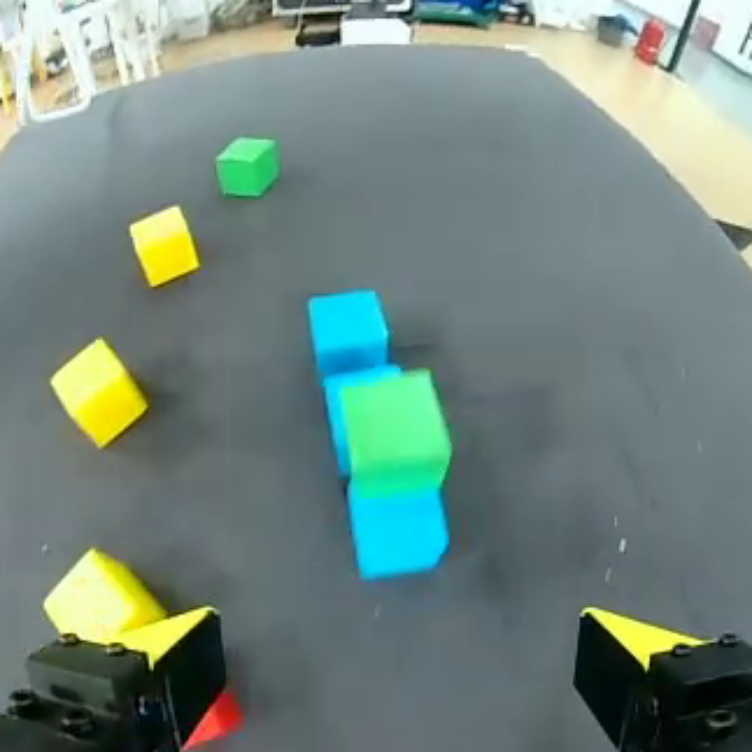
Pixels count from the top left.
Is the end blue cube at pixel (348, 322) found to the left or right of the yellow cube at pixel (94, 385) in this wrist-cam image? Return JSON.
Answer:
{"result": "right"}
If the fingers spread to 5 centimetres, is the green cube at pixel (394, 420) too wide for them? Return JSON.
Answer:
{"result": false}
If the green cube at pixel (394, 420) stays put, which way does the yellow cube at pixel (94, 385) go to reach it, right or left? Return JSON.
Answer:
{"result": "right"}
